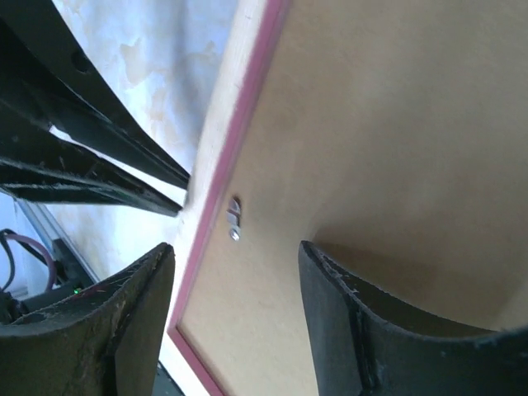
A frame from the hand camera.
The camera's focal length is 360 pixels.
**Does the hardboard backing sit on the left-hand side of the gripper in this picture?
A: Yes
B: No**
B: No

